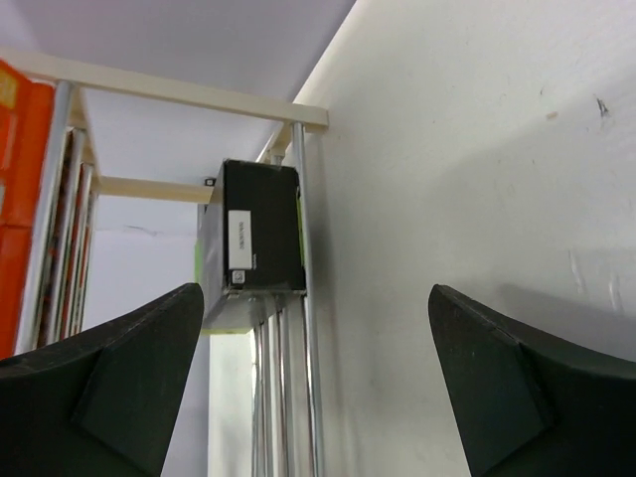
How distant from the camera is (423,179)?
0.198 meters

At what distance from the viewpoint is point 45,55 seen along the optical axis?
245 millimetres

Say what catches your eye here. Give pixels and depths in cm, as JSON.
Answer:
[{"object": "black-and-lime box", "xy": [253, 242], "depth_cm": 25.8}, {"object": "orange box", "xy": [24, 190], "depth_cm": 22.6}]

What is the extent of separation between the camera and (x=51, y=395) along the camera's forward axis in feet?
0.213

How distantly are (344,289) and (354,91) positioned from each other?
0.459 ft

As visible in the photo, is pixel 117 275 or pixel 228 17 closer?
pixel 228 17

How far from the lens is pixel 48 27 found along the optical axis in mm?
316

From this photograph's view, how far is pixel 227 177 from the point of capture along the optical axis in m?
0.268

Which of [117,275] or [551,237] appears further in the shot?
[117,275]

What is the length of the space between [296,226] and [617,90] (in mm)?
195

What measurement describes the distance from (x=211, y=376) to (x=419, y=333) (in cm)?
68.9

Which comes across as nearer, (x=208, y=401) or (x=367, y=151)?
(x=367, y=151)

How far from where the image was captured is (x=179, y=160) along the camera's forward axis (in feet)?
1.775

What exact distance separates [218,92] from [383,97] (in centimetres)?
12.5

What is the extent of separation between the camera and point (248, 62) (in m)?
0.366

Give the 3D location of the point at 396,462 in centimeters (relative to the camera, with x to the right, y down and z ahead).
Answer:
(4.2, 11.9, 20.5)

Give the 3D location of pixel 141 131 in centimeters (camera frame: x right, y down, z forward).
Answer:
(-20.8, -12.6, 46.3)

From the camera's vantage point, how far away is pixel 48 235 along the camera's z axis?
0.231m
